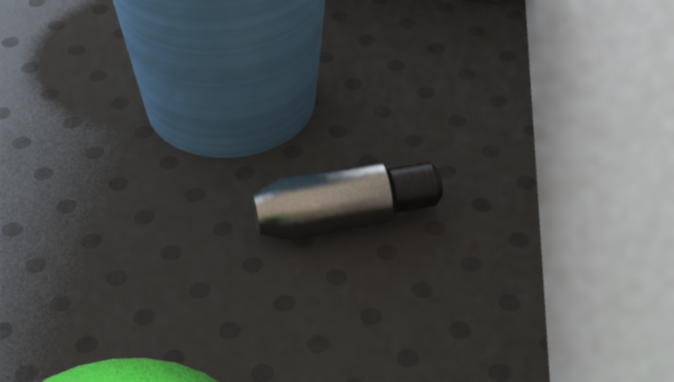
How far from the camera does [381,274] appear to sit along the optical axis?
11.60 inches

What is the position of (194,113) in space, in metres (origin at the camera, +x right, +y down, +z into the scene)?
(-0.037, -0.020, 0.314)

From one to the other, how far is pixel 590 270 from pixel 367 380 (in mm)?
72

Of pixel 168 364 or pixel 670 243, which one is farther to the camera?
pixel 168 364

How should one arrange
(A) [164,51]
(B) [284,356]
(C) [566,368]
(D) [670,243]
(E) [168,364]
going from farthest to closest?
(A) [164,51] → (B) [284,356] → (C) [566,368] → (E) [168,364] → (D) [670,243]

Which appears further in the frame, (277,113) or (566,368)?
(277,113)

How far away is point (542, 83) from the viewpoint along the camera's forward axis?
1.032ft

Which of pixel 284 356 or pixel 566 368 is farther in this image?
pixel 284 356

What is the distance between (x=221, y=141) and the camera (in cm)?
32.1

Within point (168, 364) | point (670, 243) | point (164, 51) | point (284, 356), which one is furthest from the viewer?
point (164, 51)

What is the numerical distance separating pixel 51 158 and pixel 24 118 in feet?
0.065

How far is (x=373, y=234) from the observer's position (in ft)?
0.999

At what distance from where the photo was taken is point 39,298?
29.0cm

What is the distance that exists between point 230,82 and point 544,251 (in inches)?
3.50

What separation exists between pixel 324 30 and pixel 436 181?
0.280 ft

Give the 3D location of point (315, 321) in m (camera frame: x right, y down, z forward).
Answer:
(-0.005, 0.031, 0.284)

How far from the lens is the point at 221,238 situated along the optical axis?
304 millimetres

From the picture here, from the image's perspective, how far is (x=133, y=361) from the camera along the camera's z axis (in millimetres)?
208

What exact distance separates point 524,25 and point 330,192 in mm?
106

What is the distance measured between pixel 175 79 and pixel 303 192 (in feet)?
0.149

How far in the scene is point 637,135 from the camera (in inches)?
6.99

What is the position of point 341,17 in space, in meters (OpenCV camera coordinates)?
(0.001, -0.053, 0.371)

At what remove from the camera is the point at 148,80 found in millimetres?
315
